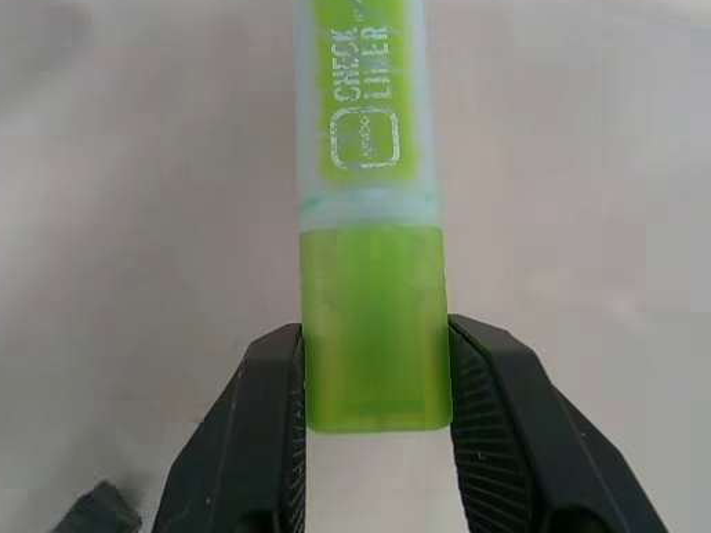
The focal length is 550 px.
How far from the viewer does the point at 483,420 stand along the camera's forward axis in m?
0.072

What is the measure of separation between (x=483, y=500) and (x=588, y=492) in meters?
0.018

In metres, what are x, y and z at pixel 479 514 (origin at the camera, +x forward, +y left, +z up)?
(0.074, -0.017, -0.034)

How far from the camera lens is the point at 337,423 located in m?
0.084

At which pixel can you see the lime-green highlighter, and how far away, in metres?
[370,192], 0.088 metres

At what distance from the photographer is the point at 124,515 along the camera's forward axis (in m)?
0.106

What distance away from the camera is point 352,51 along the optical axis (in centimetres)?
9.1

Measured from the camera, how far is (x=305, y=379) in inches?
3.44

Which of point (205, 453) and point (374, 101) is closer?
point (205, 453)

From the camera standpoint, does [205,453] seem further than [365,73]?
No

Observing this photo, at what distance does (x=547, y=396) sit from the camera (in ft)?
0.225

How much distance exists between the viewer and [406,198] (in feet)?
0.289

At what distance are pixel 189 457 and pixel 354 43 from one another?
0.225ft

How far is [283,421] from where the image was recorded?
0.214ft

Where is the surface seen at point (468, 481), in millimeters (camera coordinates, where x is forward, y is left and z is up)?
(79, -17, -32)

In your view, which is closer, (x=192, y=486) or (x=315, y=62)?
(x=192, y=486)

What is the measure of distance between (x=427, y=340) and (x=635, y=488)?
35mm

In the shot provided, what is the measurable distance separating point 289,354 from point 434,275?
27 mm
